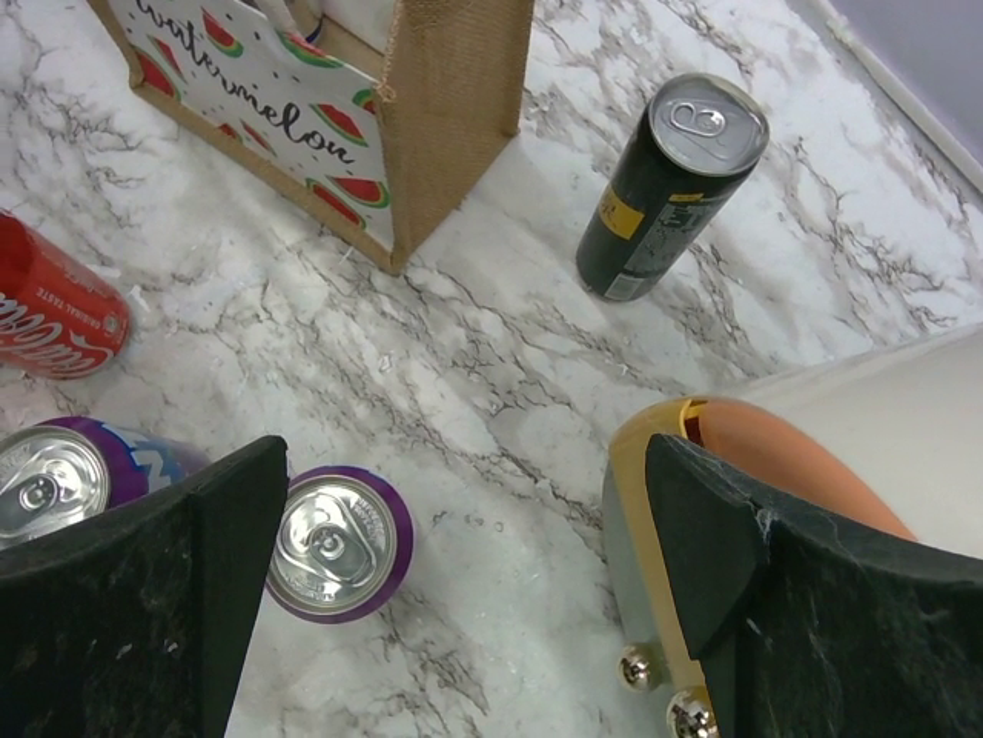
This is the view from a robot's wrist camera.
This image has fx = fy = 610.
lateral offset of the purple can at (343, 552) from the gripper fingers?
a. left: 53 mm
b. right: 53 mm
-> a.
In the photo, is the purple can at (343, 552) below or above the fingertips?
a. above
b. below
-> b.
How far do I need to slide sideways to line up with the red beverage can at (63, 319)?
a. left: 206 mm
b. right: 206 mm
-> a.
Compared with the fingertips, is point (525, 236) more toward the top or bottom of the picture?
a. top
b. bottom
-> a.
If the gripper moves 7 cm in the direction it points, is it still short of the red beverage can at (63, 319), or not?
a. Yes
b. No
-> a.
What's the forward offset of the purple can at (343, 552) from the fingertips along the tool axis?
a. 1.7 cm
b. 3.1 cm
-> a.
